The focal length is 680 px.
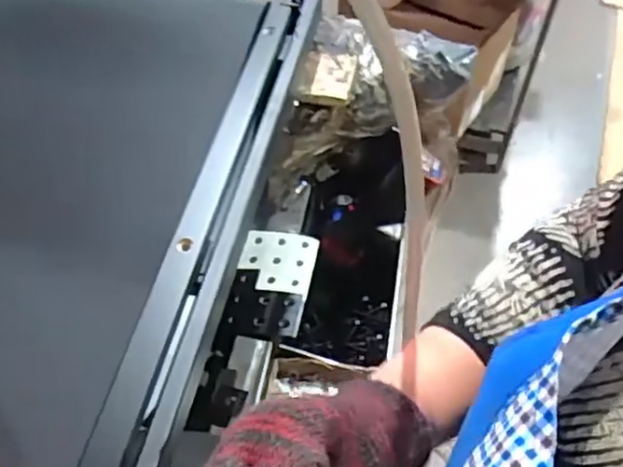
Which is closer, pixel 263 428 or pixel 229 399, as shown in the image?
pixel 263 428

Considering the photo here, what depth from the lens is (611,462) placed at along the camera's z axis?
0.229 metres

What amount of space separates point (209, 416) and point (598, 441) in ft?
1.420

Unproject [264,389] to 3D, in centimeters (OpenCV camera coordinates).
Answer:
(-4.7, 15.9, 68.3)

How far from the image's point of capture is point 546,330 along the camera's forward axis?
0.306 metres

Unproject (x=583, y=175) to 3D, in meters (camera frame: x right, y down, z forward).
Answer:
(0.881, -0.182, 2.172)

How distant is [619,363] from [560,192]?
6.609ft

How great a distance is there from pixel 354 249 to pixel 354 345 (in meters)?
0.133

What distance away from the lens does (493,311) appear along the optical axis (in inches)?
15.52

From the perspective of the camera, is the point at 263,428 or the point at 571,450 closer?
the point at 571,450

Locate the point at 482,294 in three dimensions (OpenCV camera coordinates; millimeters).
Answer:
(104, 38, 407)

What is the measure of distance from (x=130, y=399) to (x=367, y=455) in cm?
19.2

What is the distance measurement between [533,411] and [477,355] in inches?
6.63

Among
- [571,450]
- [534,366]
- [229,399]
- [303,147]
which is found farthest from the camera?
[303,147]

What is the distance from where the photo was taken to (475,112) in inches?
77.59

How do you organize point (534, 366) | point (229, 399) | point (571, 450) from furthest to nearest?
point (229, 399), point (534, 366), point (571, 450)

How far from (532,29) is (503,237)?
1.989ft

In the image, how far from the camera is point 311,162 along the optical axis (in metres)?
0.776

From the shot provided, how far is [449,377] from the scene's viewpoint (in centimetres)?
37.4

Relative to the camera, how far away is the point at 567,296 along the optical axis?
39.8cm

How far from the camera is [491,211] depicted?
6.662 feet

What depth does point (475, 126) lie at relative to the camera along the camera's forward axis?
6.714 feet
